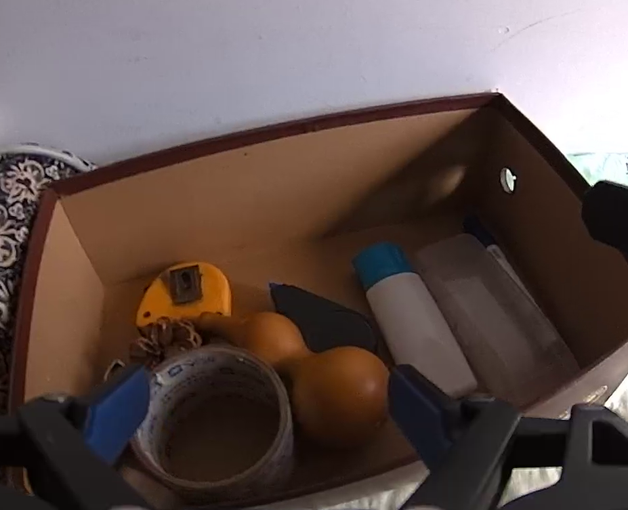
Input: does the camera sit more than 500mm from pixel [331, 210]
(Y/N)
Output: N
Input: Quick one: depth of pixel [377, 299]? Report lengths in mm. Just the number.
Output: 330
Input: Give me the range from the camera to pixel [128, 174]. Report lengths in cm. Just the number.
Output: 30
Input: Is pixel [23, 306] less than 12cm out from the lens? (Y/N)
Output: N
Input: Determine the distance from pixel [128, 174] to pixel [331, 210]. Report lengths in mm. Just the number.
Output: 149
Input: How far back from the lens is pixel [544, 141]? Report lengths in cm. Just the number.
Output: 29
